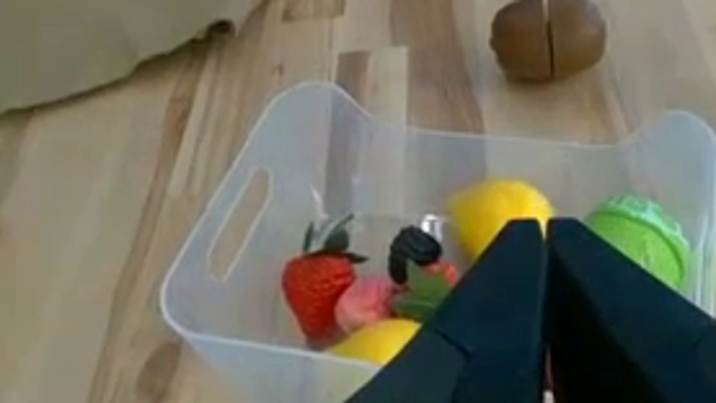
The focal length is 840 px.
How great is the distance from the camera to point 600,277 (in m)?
0.09

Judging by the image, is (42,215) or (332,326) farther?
(42,215)

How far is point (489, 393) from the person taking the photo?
0.06 metres

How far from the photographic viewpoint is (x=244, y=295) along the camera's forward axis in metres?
0.40

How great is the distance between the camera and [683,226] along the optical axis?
0.37 metres

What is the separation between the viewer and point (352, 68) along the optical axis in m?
0.53

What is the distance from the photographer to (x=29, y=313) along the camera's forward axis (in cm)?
43.5

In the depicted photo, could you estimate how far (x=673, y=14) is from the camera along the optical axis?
1.668 feet

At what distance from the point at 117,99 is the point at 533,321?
500 mm

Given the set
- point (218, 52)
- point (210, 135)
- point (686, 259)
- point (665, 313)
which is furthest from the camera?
point (218, 52)

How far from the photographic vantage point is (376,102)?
500mm

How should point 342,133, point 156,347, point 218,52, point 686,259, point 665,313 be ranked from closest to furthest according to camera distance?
point 665,313, point 686,259, point 156,347, point 342,133, point 218,52

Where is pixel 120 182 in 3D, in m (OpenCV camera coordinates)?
(-0.130, -0.012, 0.491)

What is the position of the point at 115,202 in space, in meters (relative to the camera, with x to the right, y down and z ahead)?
(-0.129, -0.001, 0.480)

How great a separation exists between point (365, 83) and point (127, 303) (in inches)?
7.28

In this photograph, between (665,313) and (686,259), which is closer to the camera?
(665,313)

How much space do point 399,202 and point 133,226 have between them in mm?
141

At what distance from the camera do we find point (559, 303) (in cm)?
8.7

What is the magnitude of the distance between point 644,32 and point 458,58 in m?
0.12

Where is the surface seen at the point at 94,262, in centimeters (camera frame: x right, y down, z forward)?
(-13.1, 2.9, 45.2)

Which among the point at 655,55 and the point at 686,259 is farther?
the point at 655,55

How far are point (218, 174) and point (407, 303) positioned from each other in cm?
16.0

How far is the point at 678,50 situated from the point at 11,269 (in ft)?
1.27
